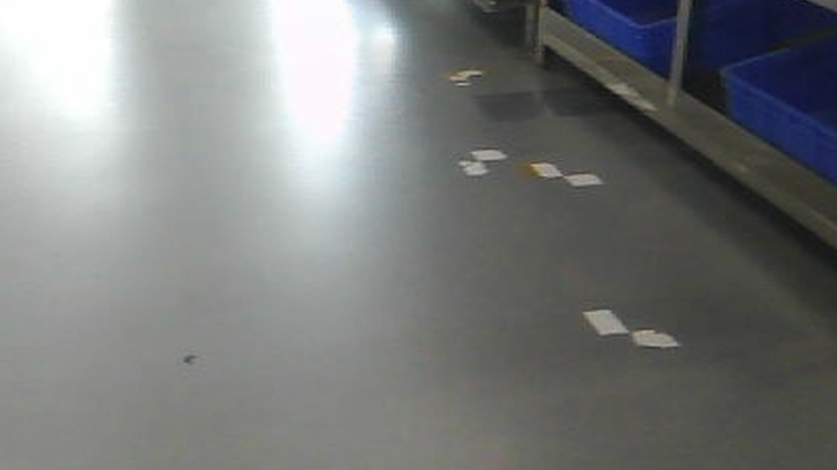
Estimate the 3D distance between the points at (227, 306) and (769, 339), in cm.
90.6
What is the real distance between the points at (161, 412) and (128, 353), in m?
0.15
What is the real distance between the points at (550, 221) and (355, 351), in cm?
63.4
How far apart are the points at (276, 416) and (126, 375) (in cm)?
25.5
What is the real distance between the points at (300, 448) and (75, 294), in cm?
54.4
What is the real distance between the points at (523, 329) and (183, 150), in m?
0.95
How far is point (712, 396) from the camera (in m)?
1.49
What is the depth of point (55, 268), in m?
1.86
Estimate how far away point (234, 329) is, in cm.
169.3
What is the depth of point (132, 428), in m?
1.45
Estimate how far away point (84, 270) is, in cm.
185.1
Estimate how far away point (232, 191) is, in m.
2.13
